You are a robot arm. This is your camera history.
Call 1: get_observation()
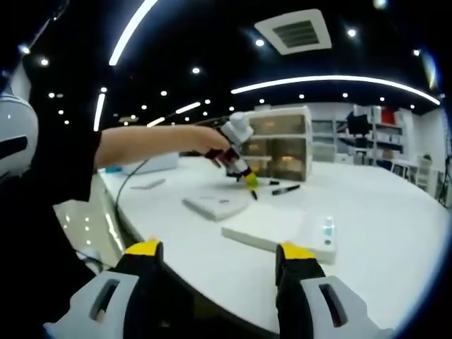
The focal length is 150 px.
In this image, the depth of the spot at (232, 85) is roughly 376.8 cm.
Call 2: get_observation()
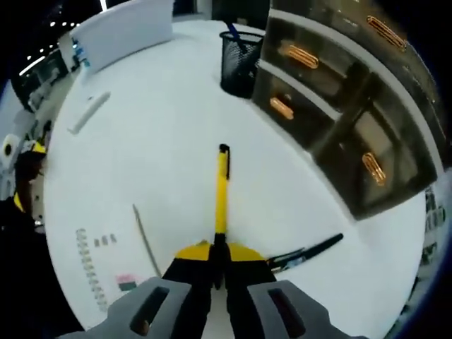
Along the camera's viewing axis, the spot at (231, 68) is 18.3 cm out.
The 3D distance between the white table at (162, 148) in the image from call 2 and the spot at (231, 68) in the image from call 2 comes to 15.6 cm.
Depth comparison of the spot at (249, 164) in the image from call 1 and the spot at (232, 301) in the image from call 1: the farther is the spot at (249, 164) in the image from call 1.
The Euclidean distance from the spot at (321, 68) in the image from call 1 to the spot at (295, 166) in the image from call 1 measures 367.4 cm.
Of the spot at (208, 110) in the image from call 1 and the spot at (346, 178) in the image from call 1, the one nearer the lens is the spot at (346, 178) in the image from call 1.
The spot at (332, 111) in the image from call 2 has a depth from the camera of 10.3 cm.
